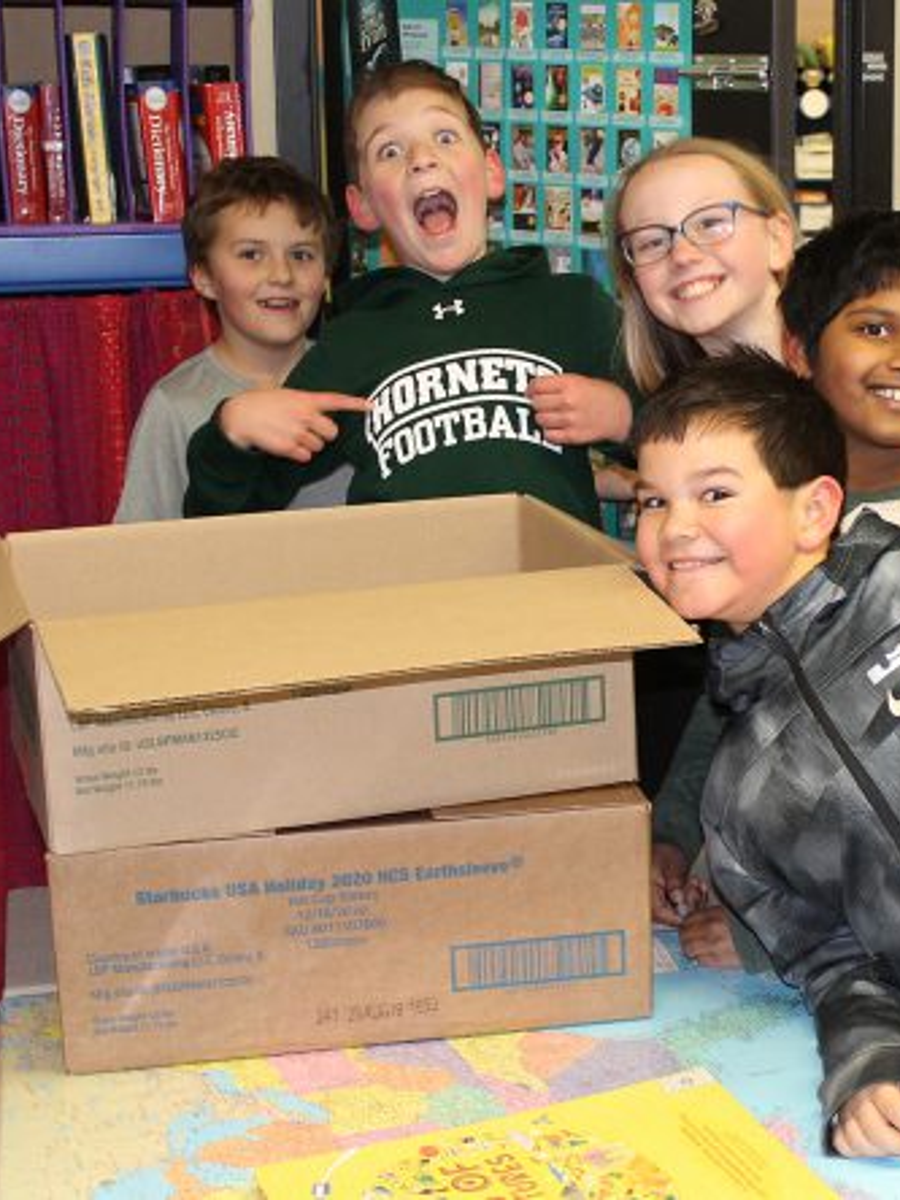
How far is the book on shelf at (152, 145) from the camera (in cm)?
245.3
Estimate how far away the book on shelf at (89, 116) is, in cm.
243.8
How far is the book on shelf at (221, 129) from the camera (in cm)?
245.3
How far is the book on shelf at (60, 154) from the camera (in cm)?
243.2
